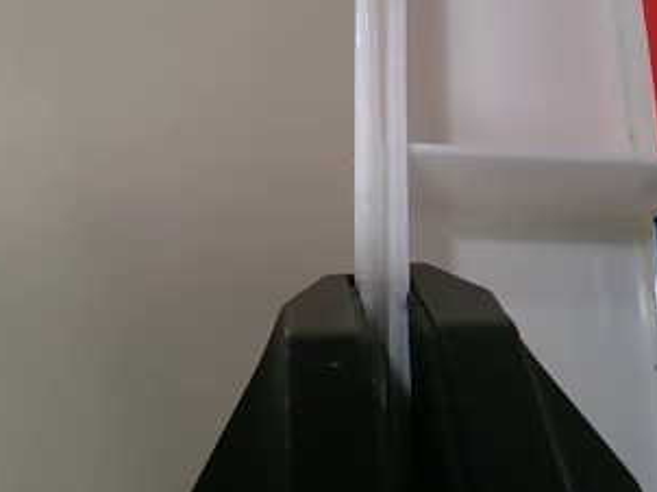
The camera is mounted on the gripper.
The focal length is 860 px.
[request] Can you tell how far the spot at (645, 22) is from the camera (millimeters)? No need to be exact.
[reply] 122 millimeters
[request] Would you say the spot at (477, 40) sits under 300 millimeters away from the camera? Reply YES or NO.
[reply] YES
[request] Tell me how far it is between the spot at (616, 33) and the spot at (48, 138). Report lengths in millimeters. No need to be exact.
[reply] 87 millimeters
[request] Which is further into the scene, the spot at (479, 299) or the spot at (48, 138)?
[reply] the spot at (48, 138)
[request] Find the distance between the spot at (618, 183) and the camera. Report lengths in millimeters. No need to be exact.
[reply] 111 millimeters
[request] Who's closer to the camera, the spot at (338, 284) or the spot at (616, 33)?
[reply] the spot at (338, 284)
